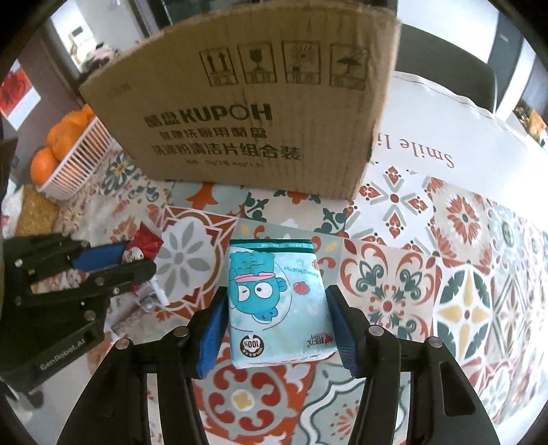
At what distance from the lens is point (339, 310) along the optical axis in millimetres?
90

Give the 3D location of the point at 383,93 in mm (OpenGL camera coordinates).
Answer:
(51, 69, -75)

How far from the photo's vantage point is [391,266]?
0.15 meters

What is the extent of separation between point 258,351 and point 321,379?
83 mm

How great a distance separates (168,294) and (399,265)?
0.20 metres

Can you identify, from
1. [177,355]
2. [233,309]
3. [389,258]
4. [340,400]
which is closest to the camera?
[177,355]

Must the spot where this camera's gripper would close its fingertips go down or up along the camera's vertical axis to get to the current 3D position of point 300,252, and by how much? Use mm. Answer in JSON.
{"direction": "up", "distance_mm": 27}

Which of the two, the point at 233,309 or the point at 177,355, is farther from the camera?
the point at 233,309

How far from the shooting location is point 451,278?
14.1 cm

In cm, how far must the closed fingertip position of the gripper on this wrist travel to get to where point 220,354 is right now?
7.6

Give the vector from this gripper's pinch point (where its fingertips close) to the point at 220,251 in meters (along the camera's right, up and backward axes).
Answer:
(-0.051, 0.023, -0.049)

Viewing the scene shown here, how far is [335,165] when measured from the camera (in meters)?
0.13

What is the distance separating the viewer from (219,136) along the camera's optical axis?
132mm

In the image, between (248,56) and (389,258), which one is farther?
(389,258)

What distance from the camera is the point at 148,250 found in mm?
130

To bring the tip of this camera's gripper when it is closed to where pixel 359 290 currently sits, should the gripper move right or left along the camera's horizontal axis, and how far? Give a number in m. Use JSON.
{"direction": "right", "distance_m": 0.063}

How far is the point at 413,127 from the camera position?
21.1cm

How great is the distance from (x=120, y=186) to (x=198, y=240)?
0.18m

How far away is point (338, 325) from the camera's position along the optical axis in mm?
88

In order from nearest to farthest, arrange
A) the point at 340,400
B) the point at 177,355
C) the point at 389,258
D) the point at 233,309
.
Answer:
the point at 177,355
the point at 233,309
the point at 340,400
the point at 389,258

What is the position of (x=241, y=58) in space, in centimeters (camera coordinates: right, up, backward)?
(-1.7, 8.5, -7.3)

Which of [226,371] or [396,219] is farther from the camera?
[396,219]

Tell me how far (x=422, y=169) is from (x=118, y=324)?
0.35 metres

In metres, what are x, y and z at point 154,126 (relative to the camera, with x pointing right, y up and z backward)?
(-0.096, 0.086, -0.129)

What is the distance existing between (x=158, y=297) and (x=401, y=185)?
256mm

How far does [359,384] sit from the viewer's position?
12.3cm

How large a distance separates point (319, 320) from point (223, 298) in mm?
49
